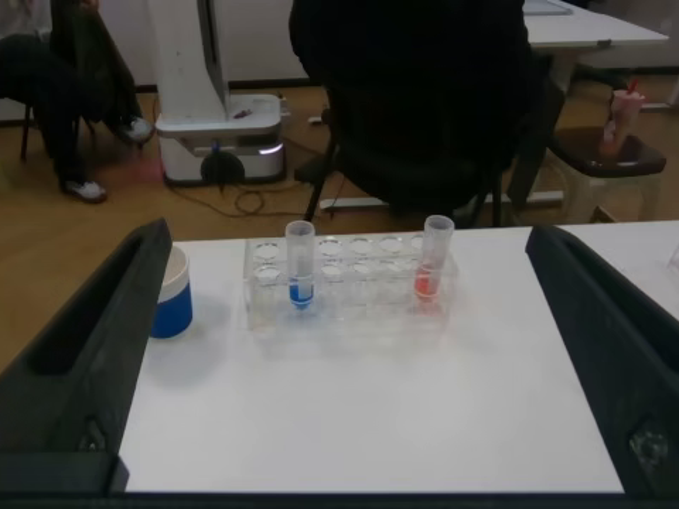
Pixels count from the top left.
Which of the spot at (553, 369) or the spot at (31, 294) is the shorter distance from the camera? Reply in plain English. Answer: Between the spot at (31, 294) and the spot at (553, 369), the nearer to the camera turns out to be the spot at (553, 369).
Please report the distance between the lens and the spot at (442, 334). Answer in mm. Reply in plain English. Answer: From where the picture was taken, the spot at (442, 334) is about 529 mm away.
Which is nearer to the camera, would you say: the spot at (313, 151) or the spot at (535, 376)? Reply in plain English. Answer: Between the spot at (313, 151) and the spot at (535, 376), the one more in the foreground is the spot at (535, 376).
For this image, determine the depth of the spot at (382, 403). Answer in mm. Reply in plain English. Answer: From the lens, the spot at (382, 403) is about 454 mm away.
What's the camera depth reading for the spot at (96, 136), in mm? Reply in plain English. Answer: Measured from the camera, the spot at (96, 136) is 2570 mm away.
Now find how far the spot at (31, 294) is from the spot at (382, 403). Answer in mm. Reply in plain English. Answer: The real-world distance between the spot at (382, 403) and the spot at (31, 294) is approximately 1566 mm.
